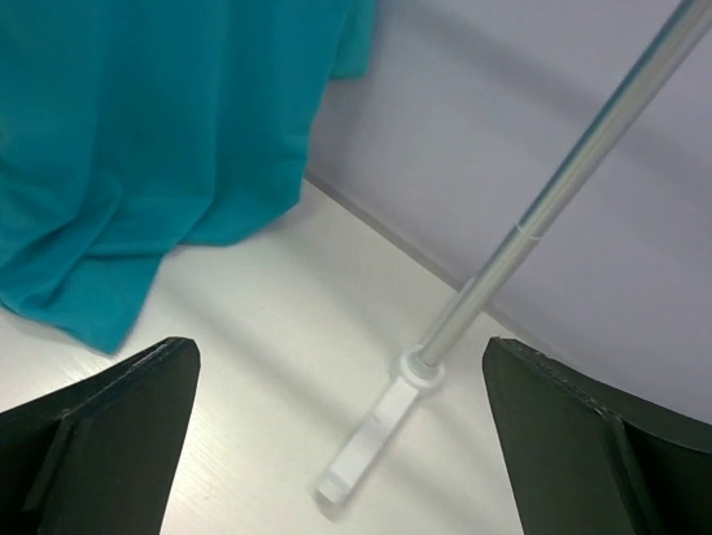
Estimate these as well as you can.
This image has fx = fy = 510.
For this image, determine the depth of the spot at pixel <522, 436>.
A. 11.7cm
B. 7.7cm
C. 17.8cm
A. 11.7cm

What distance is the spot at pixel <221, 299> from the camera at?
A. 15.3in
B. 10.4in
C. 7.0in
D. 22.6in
D. 22.6in

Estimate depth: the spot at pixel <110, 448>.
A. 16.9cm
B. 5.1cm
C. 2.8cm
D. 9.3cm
D. 9.3cm

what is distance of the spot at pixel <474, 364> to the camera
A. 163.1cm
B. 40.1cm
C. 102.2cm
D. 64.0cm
D. 64.0cm

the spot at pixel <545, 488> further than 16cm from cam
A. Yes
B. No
B. No

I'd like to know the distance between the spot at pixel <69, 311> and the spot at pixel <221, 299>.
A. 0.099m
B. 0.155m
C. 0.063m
B. 0.155m

